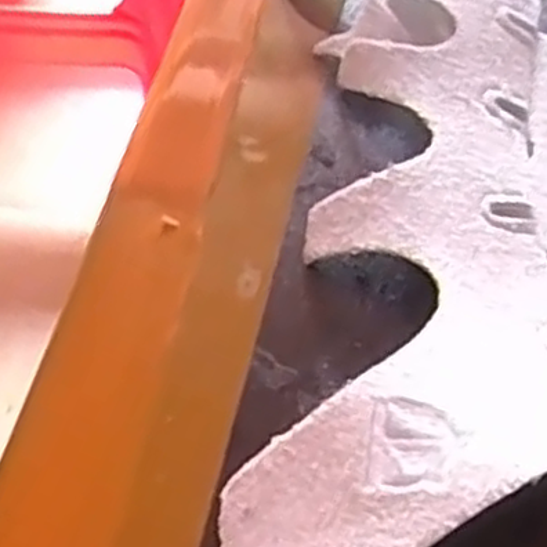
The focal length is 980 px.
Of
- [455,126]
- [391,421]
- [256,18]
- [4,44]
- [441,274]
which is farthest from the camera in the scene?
[4,44]

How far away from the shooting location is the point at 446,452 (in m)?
0.18

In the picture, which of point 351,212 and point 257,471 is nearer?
point 257,471

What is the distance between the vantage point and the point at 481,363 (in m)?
0.20

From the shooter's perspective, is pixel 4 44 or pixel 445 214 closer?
pixel 445 214

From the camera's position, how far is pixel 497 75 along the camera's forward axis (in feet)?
0.84

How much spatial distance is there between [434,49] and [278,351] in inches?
3.80

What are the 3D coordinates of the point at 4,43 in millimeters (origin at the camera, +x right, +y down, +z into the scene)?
(-357, -305, 1350)

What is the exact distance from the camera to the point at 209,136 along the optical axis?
0.26 metres

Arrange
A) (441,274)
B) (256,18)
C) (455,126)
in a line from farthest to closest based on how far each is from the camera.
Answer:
1. (256,18)
2. (455,126)
3. (441,274)

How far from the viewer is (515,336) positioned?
0.20 meters

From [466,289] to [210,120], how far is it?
0.296ft

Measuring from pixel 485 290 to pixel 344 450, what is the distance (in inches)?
2.04

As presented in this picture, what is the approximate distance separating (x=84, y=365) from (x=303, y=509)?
0.07 metres

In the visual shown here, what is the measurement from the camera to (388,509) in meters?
0.17

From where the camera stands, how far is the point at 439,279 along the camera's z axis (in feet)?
0.70

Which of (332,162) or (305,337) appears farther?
(332,162)

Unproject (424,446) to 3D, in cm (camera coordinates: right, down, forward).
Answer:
(2.9, 3.3, 18.2)

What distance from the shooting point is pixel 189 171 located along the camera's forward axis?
0.25 metres

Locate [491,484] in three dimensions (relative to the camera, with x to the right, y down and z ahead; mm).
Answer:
(39, 38, 173)

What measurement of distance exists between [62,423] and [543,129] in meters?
0.14

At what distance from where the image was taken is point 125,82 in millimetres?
1339

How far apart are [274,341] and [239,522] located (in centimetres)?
4.5
